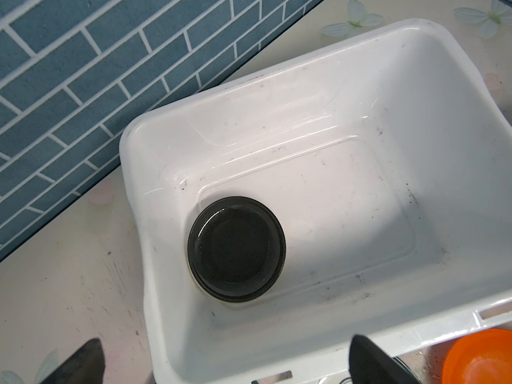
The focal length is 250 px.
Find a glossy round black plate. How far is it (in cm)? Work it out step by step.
Pixel: (235, 242)
Edge pixels: (187, 249), (285, 249)
Size in the image = 285 - 187 = 98 px
True size ≈ 14.9 cm
Distance = focal length · true size / size in the image = 250 · 14.9 / 98 = 38.0 cm
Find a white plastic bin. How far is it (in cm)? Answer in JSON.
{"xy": [431, 222], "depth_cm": 37.1}
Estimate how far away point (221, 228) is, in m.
0.400
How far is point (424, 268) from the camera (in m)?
0.359
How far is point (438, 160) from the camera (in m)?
0.341
